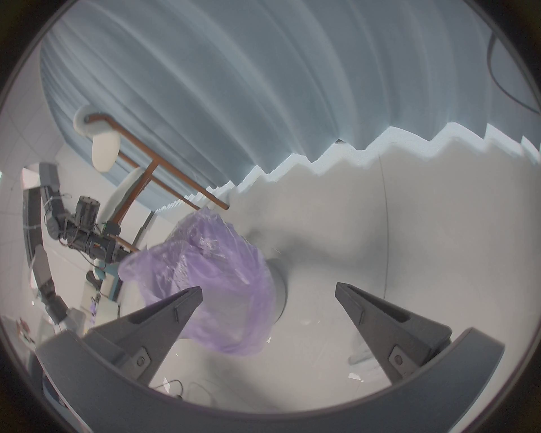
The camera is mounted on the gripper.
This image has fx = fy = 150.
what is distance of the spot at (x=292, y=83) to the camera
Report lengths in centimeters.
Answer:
28.5 centimeters
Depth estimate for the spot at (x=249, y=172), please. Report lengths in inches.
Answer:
27.9 inches
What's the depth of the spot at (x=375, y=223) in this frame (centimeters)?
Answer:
26.6 centimeters
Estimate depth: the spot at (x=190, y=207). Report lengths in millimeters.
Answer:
1079 millimeters
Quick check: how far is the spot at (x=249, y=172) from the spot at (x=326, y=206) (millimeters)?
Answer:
464 millimeters
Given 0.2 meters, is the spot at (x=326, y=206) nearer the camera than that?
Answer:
no
